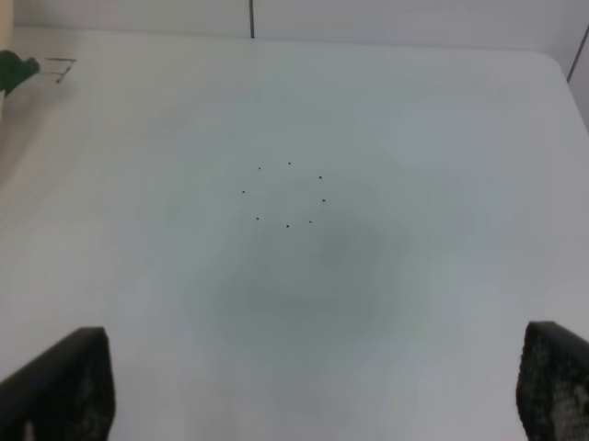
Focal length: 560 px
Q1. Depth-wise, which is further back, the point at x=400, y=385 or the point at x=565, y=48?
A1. The point at x=565, y=48

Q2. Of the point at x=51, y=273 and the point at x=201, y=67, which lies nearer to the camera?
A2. The point at x=51, y=273

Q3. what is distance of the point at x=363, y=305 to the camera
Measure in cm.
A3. 44.1 cm

